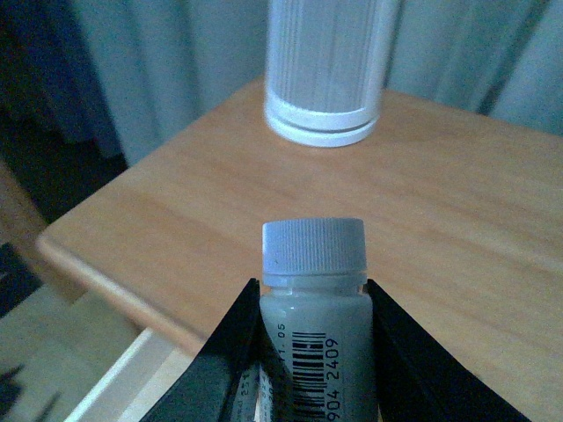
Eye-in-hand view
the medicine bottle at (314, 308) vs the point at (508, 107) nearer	The medicine bottle at (314, 308)
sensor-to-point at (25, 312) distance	797 millimeters
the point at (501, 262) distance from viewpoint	263 millimeters
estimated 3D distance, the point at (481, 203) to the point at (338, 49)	185 millimeters
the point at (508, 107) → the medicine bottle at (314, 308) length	476 millimeters
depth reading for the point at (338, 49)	304 millimeters
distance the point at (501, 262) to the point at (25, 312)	945 millimeters
